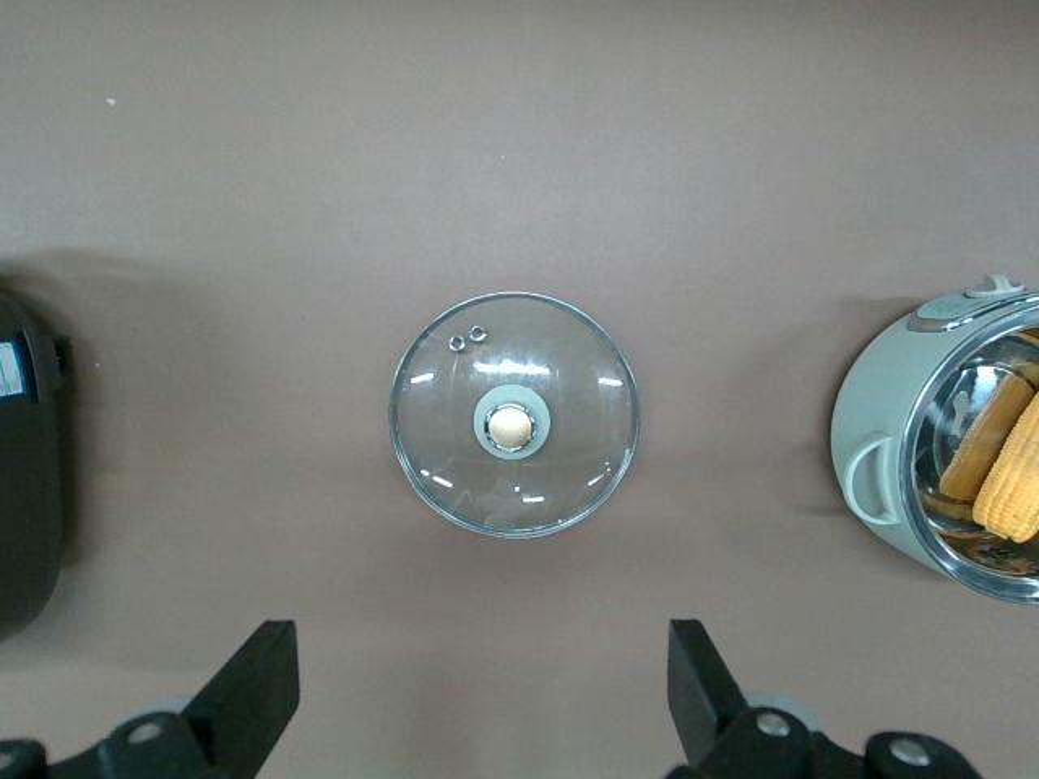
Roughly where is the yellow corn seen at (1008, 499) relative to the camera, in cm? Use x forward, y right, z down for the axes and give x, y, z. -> (50.8, 39.5, 8.4)
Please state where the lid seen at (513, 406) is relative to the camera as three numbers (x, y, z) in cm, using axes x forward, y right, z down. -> (56.1, -1.0, 0.9)
